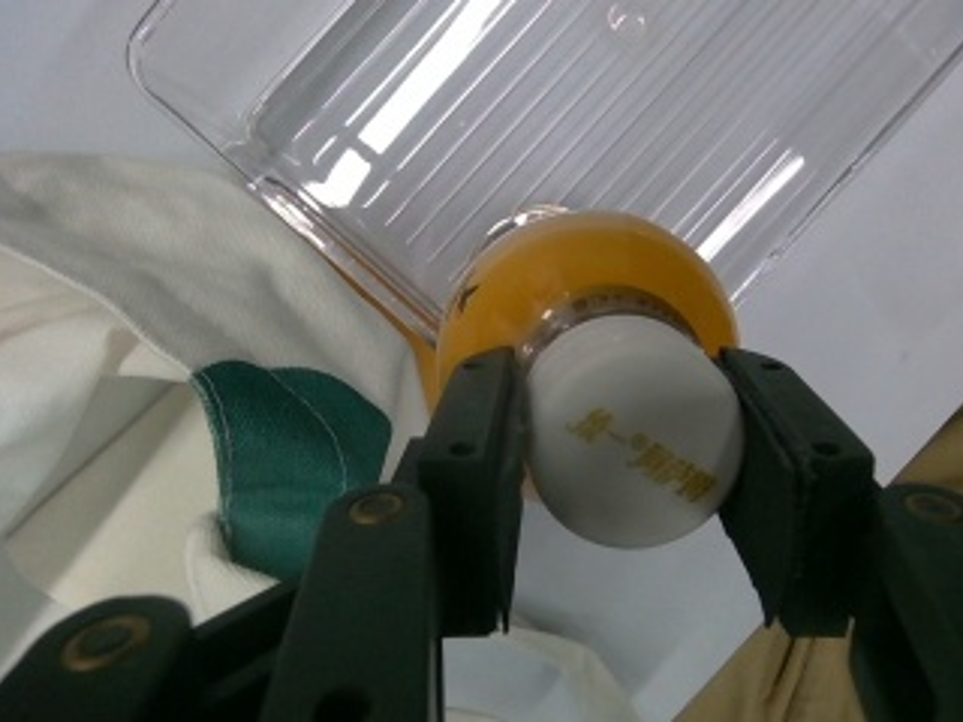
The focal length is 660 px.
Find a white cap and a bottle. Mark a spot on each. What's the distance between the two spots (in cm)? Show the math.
White cap: at (636, 449), depth ≈ 9.1 cm
Bottle: at (588, 290), depth ≈ 12.6 cm
Offset across the image ≈ 2.6 cm
Depth offset = 12.6 − 9.1 = 3.5 cm
Total distance = √(offset across the image² + depth offset²) = √(2.6² + 3.5²) = 4.4 cm
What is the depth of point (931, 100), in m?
0.262
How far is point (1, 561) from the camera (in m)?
0.235
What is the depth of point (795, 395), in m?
0.091
